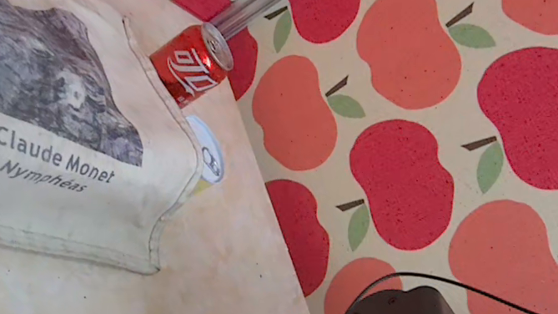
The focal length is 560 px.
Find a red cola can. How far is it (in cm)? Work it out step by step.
Pixel: (193, 62)
Opposite edges: (176, 36), (211, 88)
Apparent span = √((211 − 176)² + (88 − 36)²) = 63 px
Physical span ≈ 6.2 cm
Distance from the camera = focal length × physical span ÷ apparent span = 560 × 6.2 ÷ 63 = 55.1 cm
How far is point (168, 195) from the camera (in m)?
0.518
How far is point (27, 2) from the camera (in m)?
0.495
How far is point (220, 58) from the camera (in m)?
0.593
